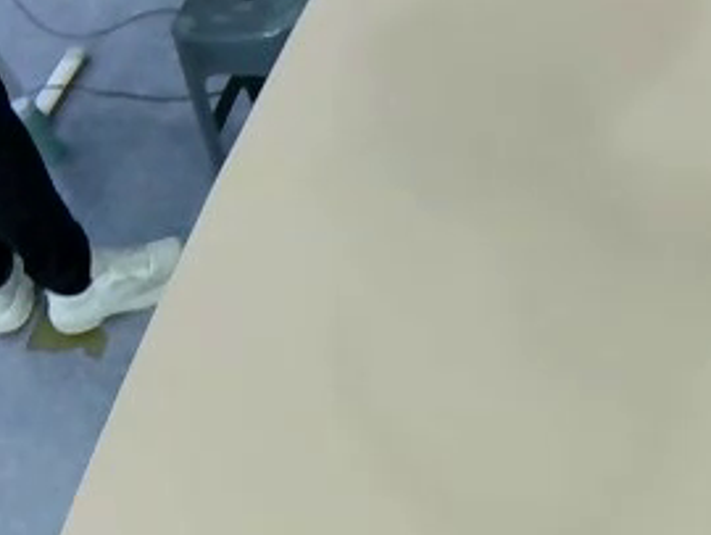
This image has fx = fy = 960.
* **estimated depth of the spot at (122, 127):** 225.7 centimetres
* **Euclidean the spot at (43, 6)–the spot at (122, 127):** 72.3 centimetres
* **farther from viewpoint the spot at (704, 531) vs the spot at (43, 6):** The spot at (43, 6)
